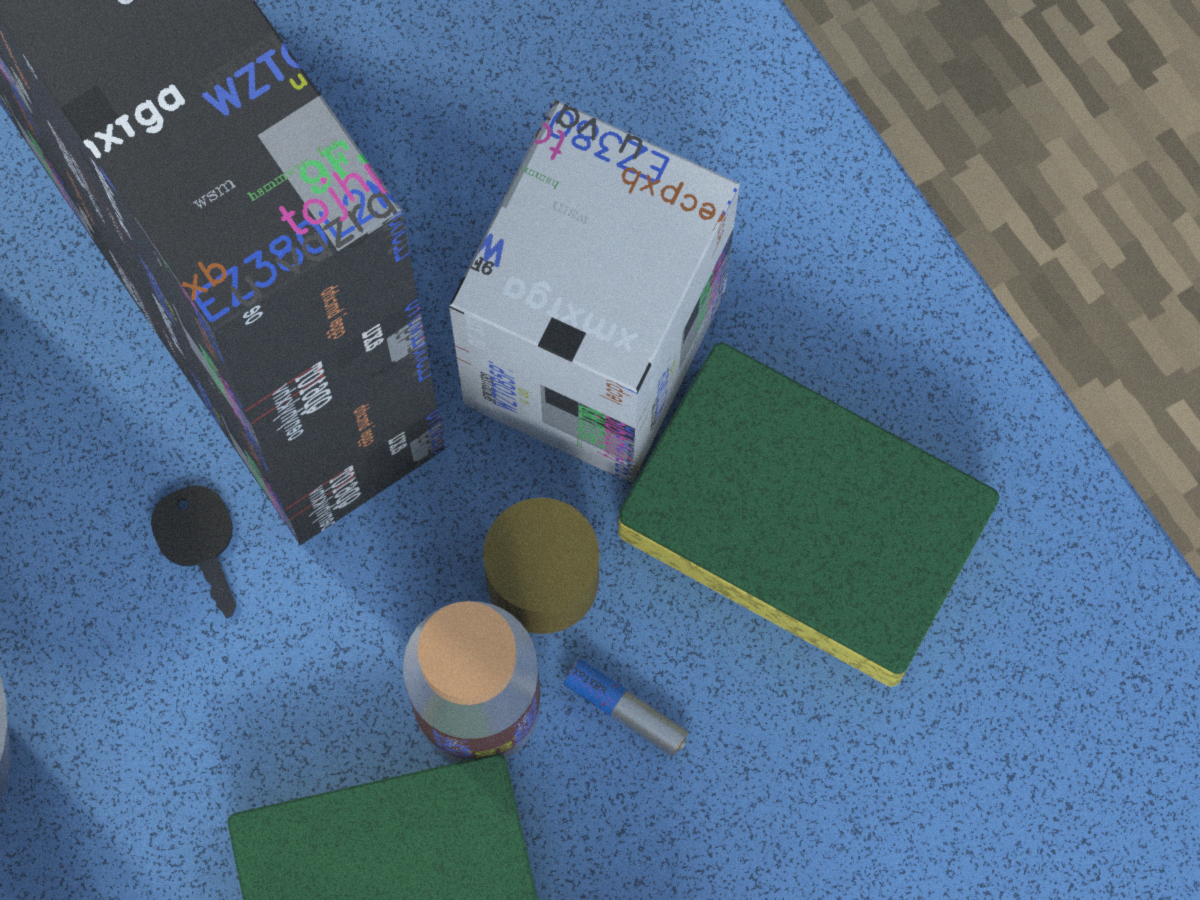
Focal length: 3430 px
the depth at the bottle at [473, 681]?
1048 millimeters
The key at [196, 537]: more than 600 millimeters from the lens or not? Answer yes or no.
Yes
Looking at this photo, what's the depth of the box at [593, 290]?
1052 millimeters
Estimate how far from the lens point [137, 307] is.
1183 millimeters
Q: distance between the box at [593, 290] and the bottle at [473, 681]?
125 millimeters
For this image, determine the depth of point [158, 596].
1160 millimeters
